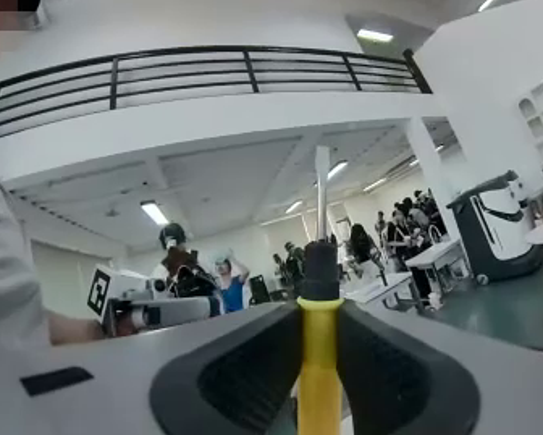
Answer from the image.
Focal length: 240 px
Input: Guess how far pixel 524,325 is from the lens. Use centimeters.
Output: 113.0 cm
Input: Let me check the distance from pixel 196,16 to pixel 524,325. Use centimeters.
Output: 476.1 cm
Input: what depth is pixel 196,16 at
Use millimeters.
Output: 2646 mm
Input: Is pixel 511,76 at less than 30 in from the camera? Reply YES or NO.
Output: NO
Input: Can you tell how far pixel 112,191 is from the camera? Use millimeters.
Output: 3033 mm
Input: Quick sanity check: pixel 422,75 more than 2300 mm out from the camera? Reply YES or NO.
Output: YES
